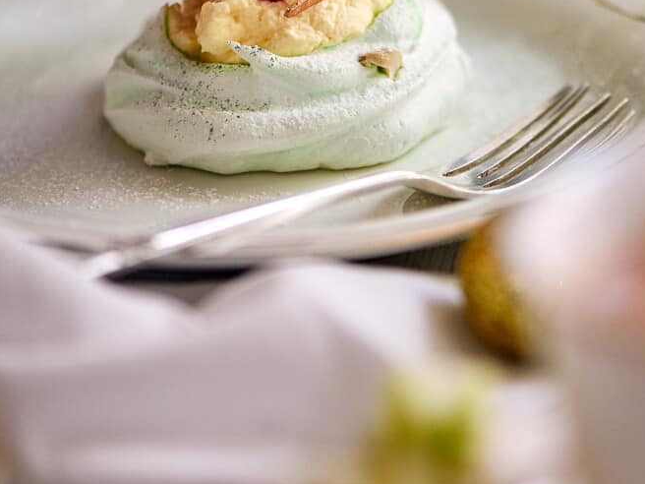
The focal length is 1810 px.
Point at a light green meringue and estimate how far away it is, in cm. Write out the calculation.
Position in the image: (292, 96)
Edge pixels: (108, 117), (465, 75)
Size in the image = √((465 − 108)² + (117 − 75)²) = 359 px
Physical size ≈ 6.8 cm
Distance = focal length × physical size ÷ size in the image = 1810 × 6.8 ÷ 359 = 34.3 cm
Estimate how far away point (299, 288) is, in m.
0.253
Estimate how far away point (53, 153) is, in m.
0.348
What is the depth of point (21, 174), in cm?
33.9
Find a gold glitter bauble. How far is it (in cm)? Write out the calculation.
Position in the image: (493, 297)
Edge pixels: (474, 234), (514, 358)
Size in the image = √((514 − 474)² + (358 − 234)²) = 130 px
Physical size ≈ 1.9 cm
Distance = focal length × physical size ÷ size in the image = 1810 × 1.9 ÷ 130 = 26.5 cm
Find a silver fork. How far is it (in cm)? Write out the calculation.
Position in the image: (455, 182)
Edge pixels: (87, 268), (634, 111)
Size in the image = √((634 − 87)² + (268 − 111)²) = 569 px
Physical size ≈ 10.3 cm
Distance = focal length × physical size ÷ size in the image = 1810 × 10.3 ÷ 569 = 32.8 cm
